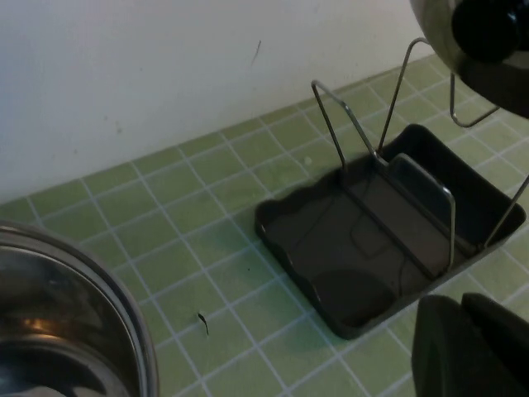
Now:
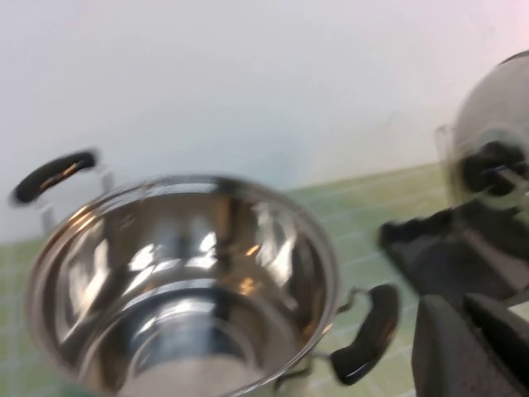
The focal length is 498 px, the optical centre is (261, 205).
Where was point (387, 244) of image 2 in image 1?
[265, 226]
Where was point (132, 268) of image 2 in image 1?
out of view
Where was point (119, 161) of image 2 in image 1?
out of view
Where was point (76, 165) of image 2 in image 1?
out of view
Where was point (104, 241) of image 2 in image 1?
out of view
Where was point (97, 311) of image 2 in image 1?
out of view
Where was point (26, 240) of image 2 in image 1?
out of view
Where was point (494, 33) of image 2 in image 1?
out of view
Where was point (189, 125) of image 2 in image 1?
out of view
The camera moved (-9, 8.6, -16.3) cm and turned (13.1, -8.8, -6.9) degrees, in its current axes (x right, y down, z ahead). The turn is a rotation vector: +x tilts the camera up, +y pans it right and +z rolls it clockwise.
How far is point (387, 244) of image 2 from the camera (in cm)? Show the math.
In image 1: (265, 226)
Lens distortion: small
Corrected for the turn = (265, 226) rotated by (-13.1, 8.8, 6.9) degrees = (334, 349)
Disparity in y = 349 - 244 = 105 px
Pixels from centre = 349 - 205 = 144 px
Depth = (focal length * move down - pixels from centre * move ahead) / disparity = (498 * 8.6 - 144 * (-16.3)) / 105 = (4282.8 - (-2347.2)) / 105 = 6630 / 105 = 63.1 cm
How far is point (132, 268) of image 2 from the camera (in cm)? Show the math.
In image 1: out of view, so can't triangulate
Estimated depth: about 50.0 cm
